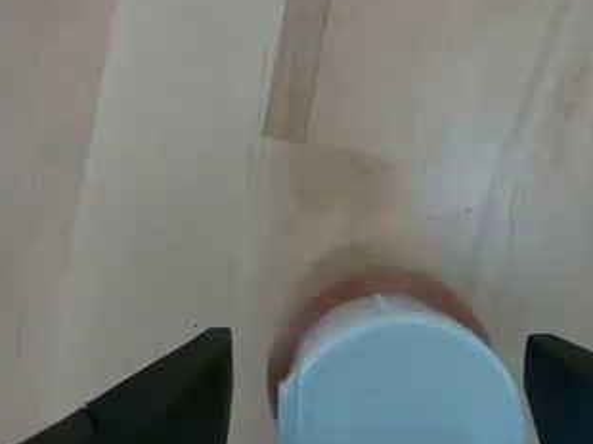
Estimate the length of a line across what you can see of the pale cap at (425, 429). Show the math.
Real size ≈ 2.7 cm
Edges: (276, 429), (525, 429)
Apparent size = 525 − 276 = 249 px
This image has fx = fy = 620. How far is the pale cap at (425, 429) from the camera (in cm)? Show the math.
Depth = focal length × real size ÷ apparent size = 620 × 2.7 ÷ 249 = 6.7 cm
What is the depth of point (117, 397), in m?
0.079
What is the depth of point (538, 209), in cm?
16.3
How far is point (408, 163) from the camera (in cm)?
16.2
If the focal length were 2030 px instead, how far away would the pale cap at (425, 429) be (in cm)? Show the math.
Depth = focal length × real size ÷ apparent size = 2030 × 2.7 ÷ 249 = 22.0 cm
